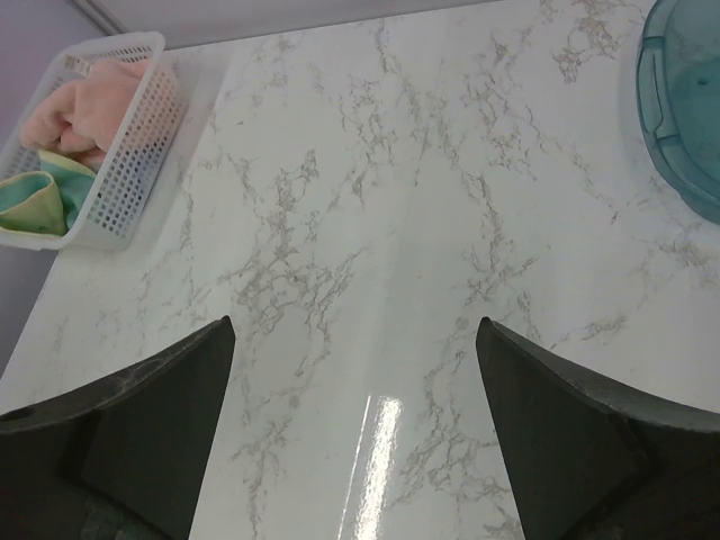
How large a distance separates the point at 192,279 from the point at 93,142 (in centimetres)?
26.9

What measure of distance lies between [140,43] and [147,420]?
2.409 ft

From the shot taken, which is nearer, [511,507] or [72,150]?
[511,507]

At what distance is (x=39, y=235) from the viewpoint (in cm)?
57.1

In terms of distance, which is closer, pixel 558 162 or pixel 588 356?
pixel 588 356

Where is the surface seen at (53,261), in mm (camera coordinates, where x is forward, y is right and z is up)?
(729, -510, 16)

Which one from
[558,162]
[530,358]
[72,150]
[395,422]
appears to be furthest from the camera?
[72,150]

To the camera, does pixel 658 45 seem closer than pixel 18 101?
Yes

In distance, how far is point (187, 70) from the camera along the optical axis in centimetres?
75.8

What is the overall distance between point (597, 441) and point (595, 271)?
0.37 meters

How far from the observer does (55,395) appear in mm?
604

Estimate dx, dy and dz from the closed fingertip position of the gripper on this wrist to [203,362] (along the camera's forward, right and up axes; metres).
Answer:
(-0.026, -0.041, -0.005)

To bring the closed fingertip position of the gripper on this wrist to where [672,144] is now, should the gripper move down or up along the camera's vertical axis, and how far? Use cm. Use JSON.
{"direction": "up", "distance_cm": 11.8}

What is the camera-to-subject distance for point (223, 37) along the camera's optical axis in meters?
0.76

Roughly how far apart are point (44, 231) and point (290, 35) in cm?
47.0

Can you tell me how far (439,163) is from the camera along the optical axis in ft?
1.65

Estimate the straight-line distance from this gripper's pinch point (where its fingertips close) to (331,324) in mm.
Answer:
337

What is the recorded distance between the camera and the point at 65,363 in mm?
617

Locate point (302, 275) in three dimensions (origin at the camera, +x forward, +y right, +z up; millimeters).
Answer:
(519, -66, -5)

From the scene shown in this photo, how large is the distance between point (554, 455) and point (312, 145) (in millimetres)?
544

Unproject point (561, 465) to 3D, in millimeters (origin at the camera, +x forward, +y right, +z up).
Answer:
(90, 42, -40)

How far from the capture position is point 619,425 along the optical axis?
0.228 feet

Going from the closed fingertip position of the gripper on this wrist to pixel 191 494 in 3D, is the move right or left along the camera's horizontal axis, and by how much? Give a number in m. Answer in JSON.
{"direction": "left", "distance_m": 0.042}

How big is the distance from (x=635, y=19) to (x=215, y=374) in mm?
573

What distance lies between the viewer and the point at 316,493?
42.5 cm

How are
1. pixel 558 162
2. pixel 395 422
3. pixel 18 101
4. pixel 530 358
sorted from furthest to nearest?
pixel 18 101
pixel 558 162
pixel 395 422
pixel 530 358

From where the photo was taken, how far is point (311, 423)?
45.2cm
